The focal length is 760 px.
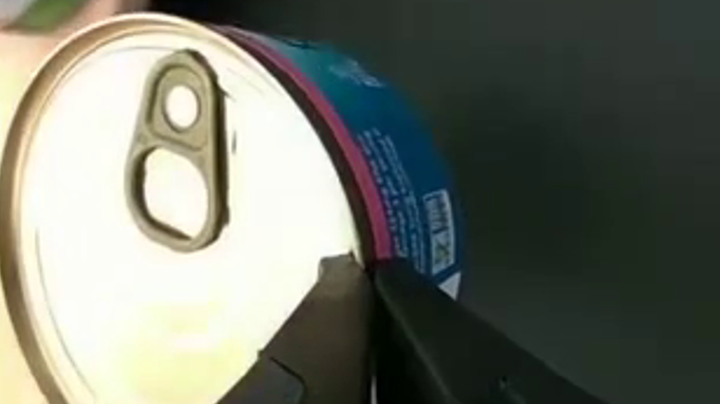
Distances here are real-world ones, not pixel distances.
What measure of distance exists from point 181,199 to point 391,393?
0.185 feet

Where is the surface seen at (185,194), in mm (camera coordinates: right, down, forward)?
(-30, -1, 127)

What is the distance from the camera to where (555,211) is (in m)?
0.205

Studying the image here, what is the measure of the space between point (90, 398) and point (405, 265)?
7.5 cm

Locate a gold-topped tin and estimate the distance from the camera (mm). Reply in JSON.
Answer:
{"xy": [167, 244], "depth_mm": 129}

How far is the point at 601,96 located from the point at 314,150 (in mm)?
111

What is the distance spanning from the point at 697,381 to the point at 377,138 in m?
0.117

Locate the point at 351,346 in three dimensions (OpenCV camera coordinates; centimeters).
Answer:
(-0.1, 1.4, 7.6)

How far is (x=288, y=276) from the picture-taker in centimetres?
11.9

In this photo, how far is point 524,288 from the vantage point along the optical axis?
0.210 meters

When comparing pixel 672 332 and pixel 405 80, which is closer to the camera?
pixel 672 332

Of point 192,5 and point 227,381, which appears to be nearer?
point 227,381

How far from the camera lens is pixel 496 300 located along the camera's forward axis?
0.701ft

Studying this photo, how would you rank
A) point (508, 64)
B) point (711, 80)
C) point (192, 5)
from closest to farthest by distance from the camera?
point (711, 80), point (508, 64), point (192, 5)

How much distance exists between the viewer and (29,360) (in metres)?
0.147

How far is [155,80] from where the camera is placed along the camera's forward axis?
0.406 ft

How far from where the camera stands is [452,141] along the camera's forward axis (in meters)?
0.217

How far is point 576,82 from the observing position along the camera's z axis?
19.9cm
